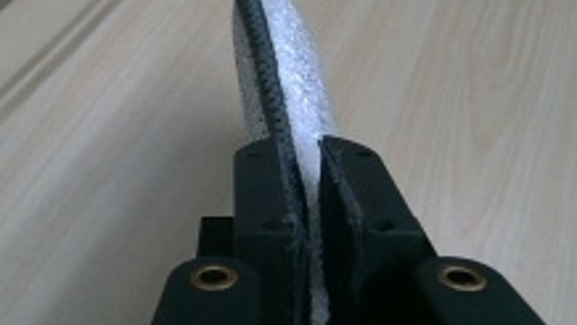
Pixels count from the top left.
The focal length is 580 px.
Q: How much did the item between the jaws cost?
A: Can't tell from the photo.
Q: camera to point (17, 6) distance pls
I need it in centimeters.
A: roughly 22.0 cm
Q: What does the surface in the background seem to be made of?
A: It seems to be wood or a wood-look laminate with a pale grain.
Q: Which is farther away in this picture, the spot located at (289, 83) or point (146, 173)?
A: point (146, 173)
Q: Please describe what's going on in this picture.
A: A black gripper with two jaws is holding a thin, flat item upright between them. The item has a dark edge and a pale, textured face. Behind it is a light surface with a wood grain pattern.
